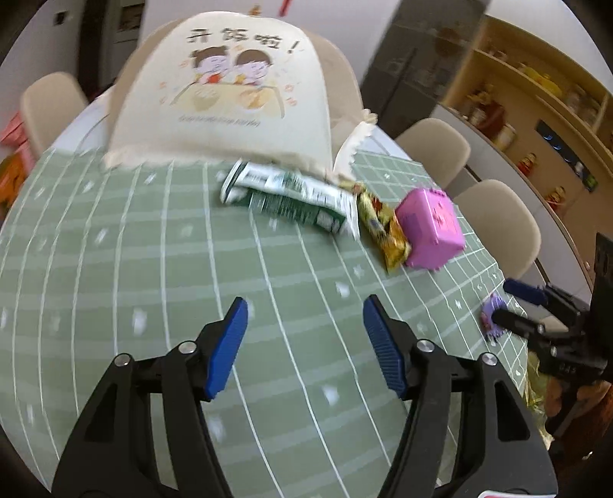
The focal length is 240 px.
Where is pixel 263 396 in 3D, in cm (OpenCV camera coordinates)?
(-3.2, 11.8, 15.3)

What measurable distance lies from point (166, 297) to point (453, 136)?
47.43 inches

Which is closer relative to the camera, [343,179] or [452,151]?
[343,179]

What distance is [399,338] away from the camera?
80mm

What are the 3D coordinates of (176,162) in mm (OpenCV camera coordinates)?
(-179, -115, 280)

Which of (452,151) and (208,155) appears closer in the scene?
(208,155)

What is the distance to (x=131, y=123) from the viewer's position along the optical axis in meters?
0.239

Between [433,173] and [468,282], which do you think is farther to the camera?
[433,173]

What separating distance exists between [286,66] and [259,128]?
0.362 ft

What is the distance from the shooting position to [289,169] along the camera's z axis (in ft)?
1.135

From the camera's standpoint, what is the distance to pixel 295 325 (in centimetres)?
20.1

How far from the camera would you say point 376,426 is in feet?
0.514

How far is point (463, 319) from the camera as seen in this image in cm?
27.2

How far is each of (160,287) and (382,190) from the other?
0.380 metres

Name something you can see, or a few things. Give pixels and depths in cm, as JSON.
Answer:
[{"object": "packet", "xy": [291, 199], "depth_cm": 25.7}, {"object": "yellow wrapper", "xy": [383, 226], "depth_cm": 29.8}]

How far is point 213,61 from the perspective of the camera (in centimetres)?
24.5

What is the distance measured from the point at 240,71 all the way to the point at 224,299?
30.5cm

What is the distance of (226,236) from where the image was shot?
0.772 feet
